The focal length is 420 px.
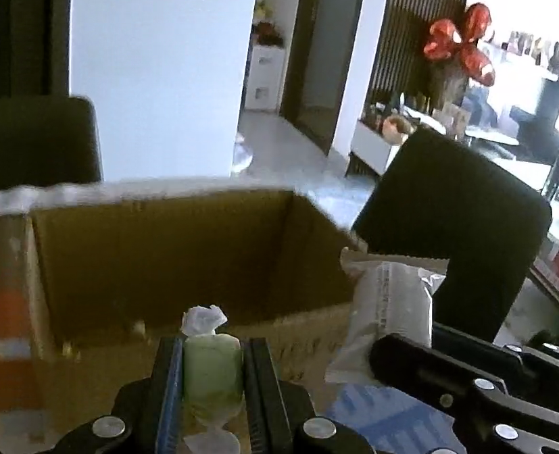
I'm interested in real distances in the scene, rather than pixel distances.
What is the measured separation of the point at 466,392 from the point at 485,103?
3.65 m

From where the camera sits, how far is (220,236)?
14.30 inches

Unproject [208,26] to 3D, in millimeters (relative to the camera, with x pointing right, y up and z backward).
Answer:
(-216, 673, -1262)

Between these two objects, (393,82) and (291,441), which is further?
(393,82)

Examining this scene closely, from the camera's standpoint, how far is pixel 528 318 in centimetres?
176.5

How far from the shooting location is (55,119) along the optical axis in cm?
65.5

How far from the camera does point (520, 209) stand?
68.2cm

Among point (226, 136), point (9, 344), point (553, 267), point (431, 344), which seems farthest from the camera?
point (553, 267)

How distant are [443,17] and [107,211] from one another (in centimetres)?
280.4

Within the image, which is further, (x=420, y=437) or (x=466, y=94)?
(x=466, y=94)

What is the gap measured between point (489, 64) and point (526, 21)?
962mm

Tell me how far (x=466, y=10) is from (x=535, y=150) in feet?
5.06

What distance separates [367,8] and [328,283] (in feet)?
8.49

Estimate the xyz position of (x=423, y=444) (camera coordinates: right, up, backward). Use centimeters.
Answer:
(14.5, -20.2, -34.2)

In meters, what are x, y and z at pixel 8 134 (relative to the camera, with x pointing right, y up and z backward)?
(-0.477, 0.175, -0.616)

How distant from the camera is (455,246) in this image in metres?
0.76

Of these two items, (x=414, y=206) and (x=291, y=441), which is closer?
(x=291, y=441)

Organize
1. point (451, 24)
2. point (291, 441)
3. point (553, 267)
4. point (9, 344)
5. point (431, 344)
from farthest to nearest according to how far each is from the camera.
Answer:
point (451, 24)
point (553, 267)
point (9, 344)
point (431, 344)
point (291, 441)

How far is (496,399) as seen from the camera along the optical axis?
10.6 cm

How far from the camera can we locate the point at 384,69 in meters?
2.48

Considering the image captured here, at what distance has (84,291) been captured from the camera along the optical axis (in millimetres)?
326

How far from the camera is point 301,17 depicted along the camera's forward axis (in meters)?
3.28

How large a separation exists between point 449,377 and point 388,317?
0.04 meters
